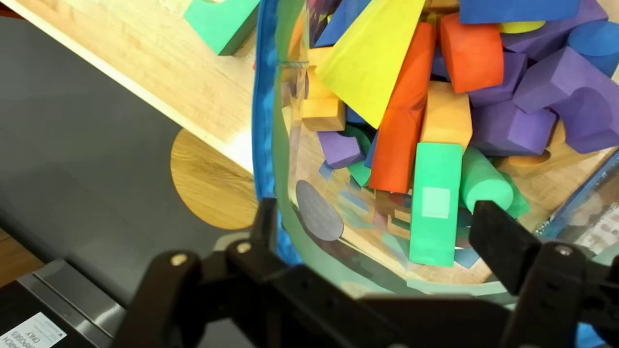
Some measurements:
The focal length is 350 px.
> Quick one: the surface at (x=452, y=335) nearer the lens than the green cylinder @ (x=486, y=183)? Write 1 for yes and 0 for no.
1
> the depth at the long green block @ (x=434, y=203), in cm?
approx. 30.3cm
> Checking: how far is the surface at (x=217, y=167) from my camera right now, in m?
approx. 0.958m
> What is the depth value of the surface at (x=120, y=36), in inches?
approx. 22.5in
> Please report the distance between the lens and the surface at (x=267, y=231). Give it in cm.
approx. 12.6cm
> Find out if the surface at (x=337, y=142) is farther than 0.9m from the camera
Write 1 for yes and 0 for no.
0
